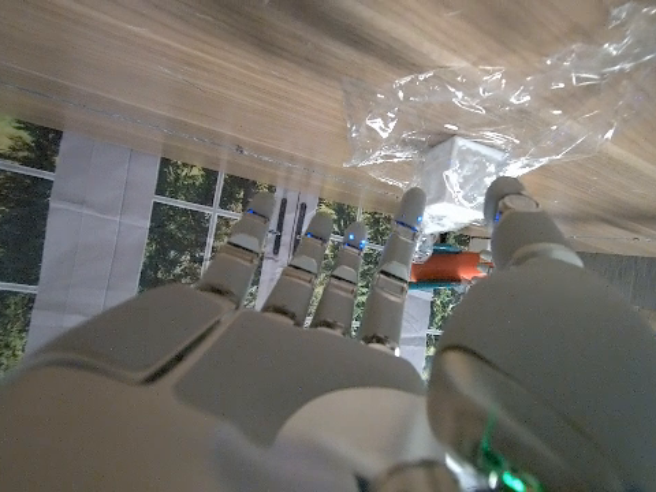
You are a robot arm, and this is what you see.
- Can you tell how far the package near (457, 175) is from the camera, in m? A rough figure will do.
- It's 0.25 metres away.
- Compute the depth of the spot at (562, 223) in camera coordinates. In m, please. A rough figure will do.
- 0.46 metres.
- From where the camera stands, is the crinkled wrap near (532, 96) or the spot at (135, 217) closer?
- The nearer one is the crinkled wrap near (532, 96).
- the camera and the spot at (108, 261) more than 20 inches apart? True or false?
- True
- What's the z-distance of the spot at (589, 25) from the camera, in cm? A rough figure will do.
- It's 11 centimetres away.
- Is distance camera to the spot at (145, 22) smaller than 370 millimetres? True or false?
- True
